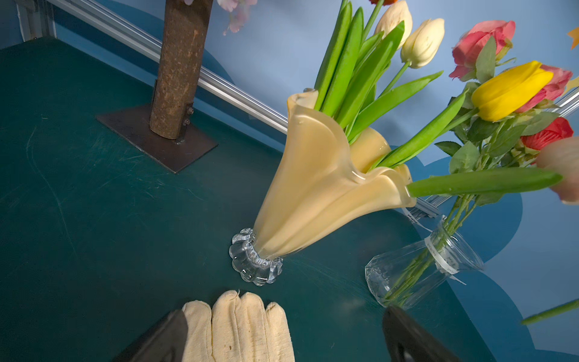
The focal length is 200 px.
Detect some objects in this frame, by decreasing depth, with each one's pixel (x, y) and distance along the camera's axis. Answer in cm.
- clear glass vase: [401, 277]; 37.3 cm
- pink rose: [465, 53]; 31.1 cm
- brown wooden post: [185, 26]; 25.5 cm
- beige fabric glove: [238, 329]; 22.6 cm
- white tulip: [422, 46]; 21.2 cm
- white tulip: [398, 12]; 20.5 cm
- cream glass vase: [318, 186]; 17.5 cm
- yellow tulip: [499, 96]; 16.9 cm

